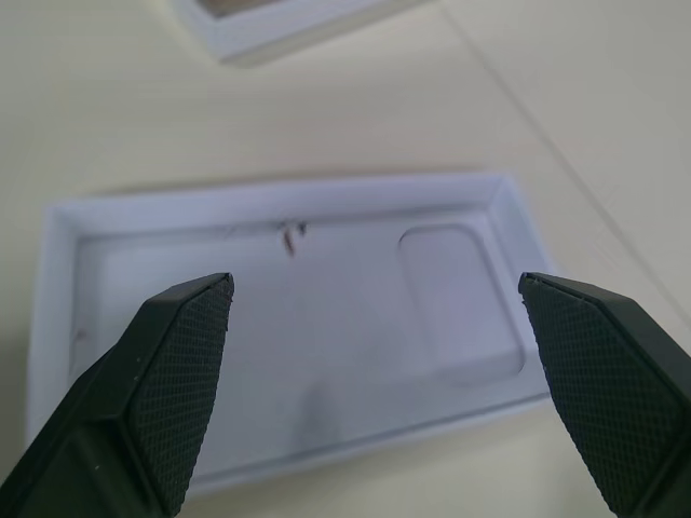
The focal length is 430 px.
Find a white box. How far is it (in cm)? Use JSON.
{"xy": [380, 331], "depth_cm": 15.7}
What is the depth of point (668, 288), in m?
0.20
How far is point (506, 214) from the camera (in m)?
0.19
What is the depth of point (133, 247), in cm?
15.6
